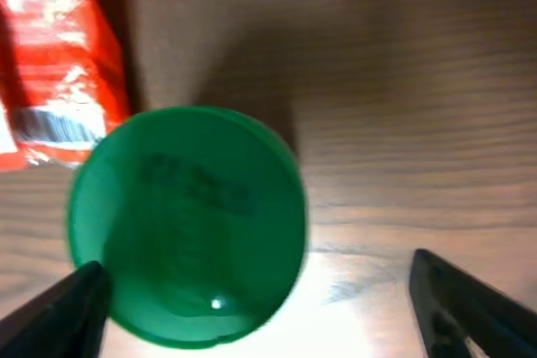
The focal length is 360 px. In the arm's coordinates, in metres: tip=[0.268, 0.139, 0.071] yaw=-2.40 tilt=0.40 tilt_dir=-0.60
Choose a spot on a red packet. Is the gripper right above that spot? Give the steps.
Red packet: at (30, 57)
Where the gripper would land: (248, 288)
Error right in the picture ≈ -0.094 m
Error up in the picture ≈ 0.072 m
Picture right, in the arm's axes = (cos(yaw), sin(yaw)) = (cos(-2.40), sin(-2.40)) = (-0.737, -0.675)
Picture up, in the arm's axes = (-sin(yaw), cos(yaw)) = (0.675, -0.737)
Move = error right · picture right + error up · picture up = -0.094 · (-0.737, -0.675) + 0.072 · (0.675, -0.737) = (0.118, 0.010) m
New position = tip + move = (0.268, 0.139) + (0.118, 0.010) = (0.386, 0.149) m
Distance to move = √(0.118² + 0.010²) = 0.118 m
Lined up (within 0.02 m)? 0.118 ≥ 0.02, so no
